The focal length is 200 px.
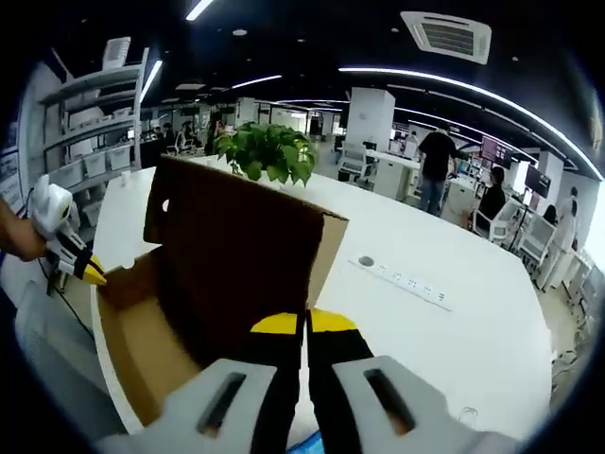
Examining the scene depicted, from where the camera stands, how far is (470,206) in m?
2.059

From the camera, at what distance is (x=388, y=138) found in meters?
4.995

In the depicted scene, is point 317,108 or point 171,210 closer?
point 171,210

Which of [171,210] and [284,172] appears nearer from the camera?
[171,210]

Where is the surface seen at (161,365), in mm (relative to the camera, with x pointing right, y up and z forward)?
(-208, -208, 177)

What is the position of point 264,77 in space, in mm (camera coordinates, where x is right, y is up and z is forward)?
(-1123, 4226, 4532)

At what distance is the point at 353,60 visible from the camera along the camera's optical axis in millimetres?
3071

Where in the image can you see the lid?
[236, 235]

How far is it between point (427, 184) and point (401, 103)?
172.01 inches

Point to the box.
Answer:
(142, 350)

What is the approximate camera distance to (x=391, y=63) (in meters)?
2.688

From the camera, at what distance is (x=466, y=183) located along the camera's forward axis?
7.421 feet

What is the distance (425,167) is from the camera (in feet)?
7.264

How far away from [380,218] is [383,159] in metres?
2.525

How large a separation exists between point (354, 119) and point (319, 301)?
5.661 meters

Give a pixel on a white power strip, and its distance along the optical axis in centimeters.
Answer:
(406, 280), 41.3 centimeters

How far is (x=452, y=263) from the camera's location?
477 mm

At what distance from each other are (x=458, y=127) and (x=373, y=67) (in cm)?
359.9

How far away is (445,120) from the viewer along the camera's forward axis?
4.286 metres

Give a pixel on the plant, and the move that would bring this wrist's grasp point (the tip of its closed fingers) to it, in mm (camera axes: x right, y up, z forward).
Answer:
[268, 151], offset (-122, 288, 484)

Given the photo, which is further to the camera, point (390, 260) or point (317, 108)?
point (317, 108)
